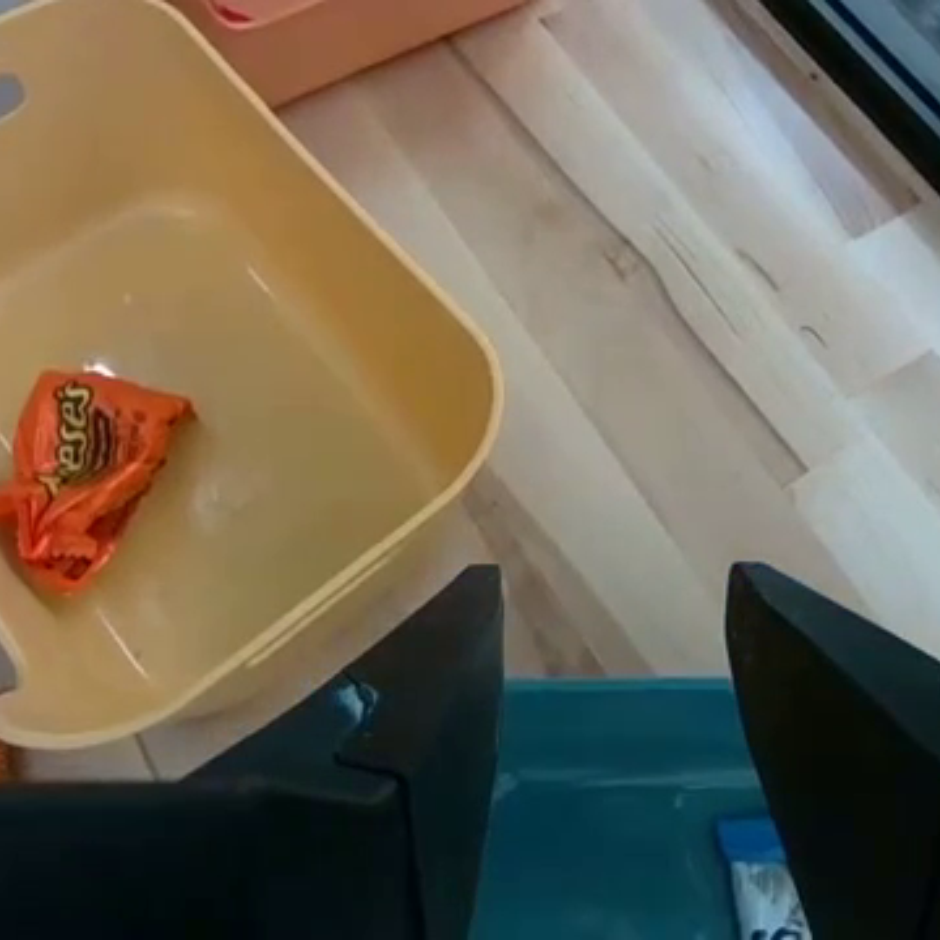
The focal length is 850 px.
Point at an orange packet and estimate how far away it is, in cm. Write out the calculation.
Pixel: (79, 471)
Opposite edges: (19, 562), (125, 379)
Apparent size = √((125 - 19)² + (562 - 379)²) = 211 px
Actual size ≈ 6.4 cm
Distance from the camera = focal length · actual size / apparent size = 850 · 6.4 / 211 = 25.8 cm
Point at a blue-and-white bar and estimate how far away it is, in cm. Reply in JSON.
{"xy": [761, 883], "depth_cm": 24.1}
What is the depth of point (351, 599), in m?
0.252
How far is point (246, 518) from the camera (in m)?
0.276
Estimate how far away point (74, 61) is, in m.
0.267
